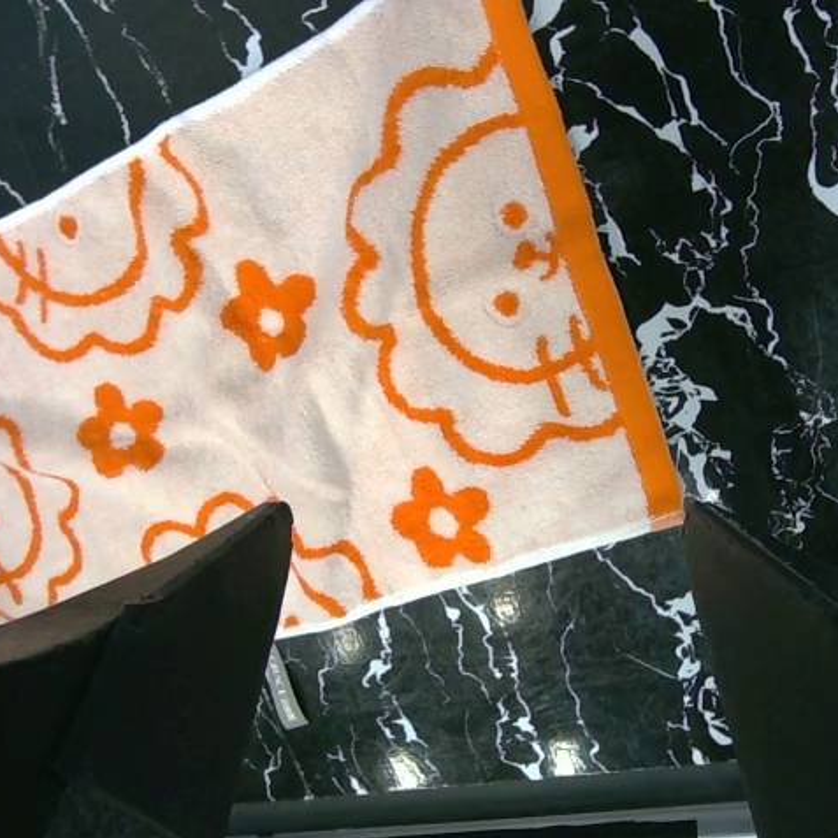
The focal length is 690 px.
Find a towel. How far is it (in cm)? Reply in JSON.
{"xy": [332, 299], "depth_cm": 29.8}
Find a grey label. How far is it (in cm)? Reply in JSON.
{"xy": [294, 719], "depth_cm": 38.2}
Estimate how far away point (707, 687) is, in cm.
31.5
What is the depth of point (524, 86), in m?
0.256
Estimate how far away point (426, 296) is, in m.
0.287
